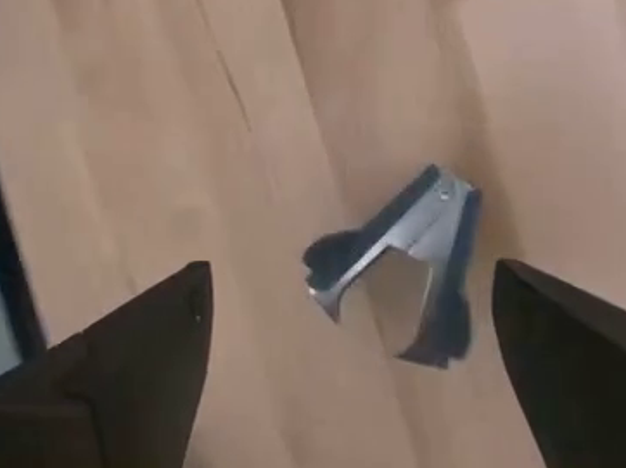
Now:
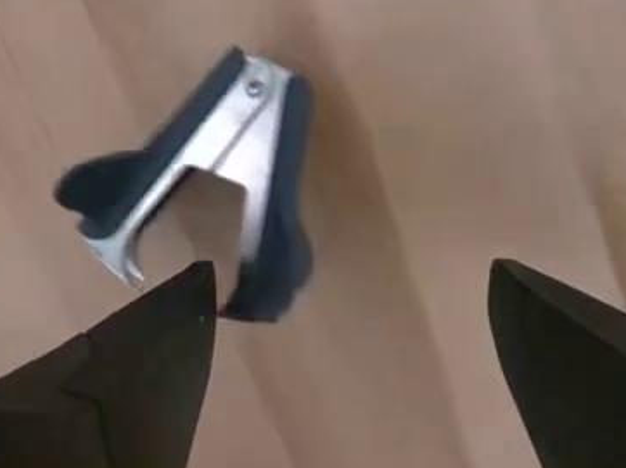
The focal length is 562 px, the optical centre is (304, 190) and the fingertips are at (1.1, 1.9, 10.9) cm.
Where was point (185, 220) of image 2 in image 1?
[376, 283]
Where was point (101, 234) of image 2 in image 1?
[322, 287]
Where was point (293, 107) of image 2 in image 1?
[469, 212]
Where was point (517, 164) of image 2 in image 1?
out of view
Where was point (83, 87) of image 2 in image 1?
[307, 175]
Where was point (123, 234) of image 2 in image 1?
[338, 288]
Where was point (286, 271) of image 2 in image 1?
[456, 331]
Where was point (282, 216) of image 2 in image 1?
[457, 290]
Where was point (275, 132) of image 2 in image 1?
[455, 228]
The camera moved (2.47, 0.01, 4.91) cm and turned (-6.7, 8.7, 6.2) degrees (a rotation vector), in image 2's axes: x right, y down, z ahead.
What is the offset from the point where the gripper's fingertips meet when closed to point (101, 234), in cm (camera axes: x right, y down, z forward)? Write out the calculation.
Same point in image 1: (322, 287)
Lens distortion: small
Corrected for the turn = (322, 287) rotated by (6.7, -8.7, -6.2) degrees = (244, 223)
Disparity in x = 244 - 101 = 143 px
Pixels from centre = 244 - 304 = -60 px
Depth = (focal length * move right - pixels from centre * move ahead) / disparity = (562 * 2.47 - (-60) * 4.91) / 143 = (1388.14 - (-294.6)) / 143 = 1682.74 / 143 = 11.8 cm
Right of the camera = (x - centre x) * depth / focal length = (101 - 304) * 11.8 / 562 = -4.3 cm
Down from the camera = (y - centre y) * depth / focal length = (234 - 190) * 11.8 / 562 = 0.9 cm
Offset = (right, down, depth) - fingertips = (-4.3, 0.9, 11.8) - (1.1, 1.9, 10.9) = (-5.4, -1.0, 0.9) cm
Is that point where the fingertips would close? no
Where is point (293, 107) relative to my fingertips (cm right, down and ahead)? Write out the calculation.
Same point in image 1: (469, 212)
Lens distortion: small
Corrected for the turn = (469, 212) rotated by (6.7, -8.7, -6.2) degrees = (378, 134)
Disparity in x = 378 - 293 = 85 px
Pixels from centre = 378 - 304 = 74 px
Depth = (focal length * move right - pixels from centre * move ahead) / disparity = (562 * 2.47 - 74 * 4.91) / 85 = (1388.14 - 363.34) / 85 = 1024.8 / 85 = 12.1 cm
Right of the camera = (x - centre x) * depth / focal length = (293 - 304) * 12.1 / 562 = -0.2 cm
Down from the camera = (y - centre y) * depth / focal length = (107 - 190) * 12.1 / 562 = -1.8 cm
Offset = (right, down, depth) - fingertips = (-0.2, -1.8, 12.1) - (1.1, 1.9, 10.9) = (-1.3, -3.7, 1.2) cm
Is that point where the fingertips would close? no
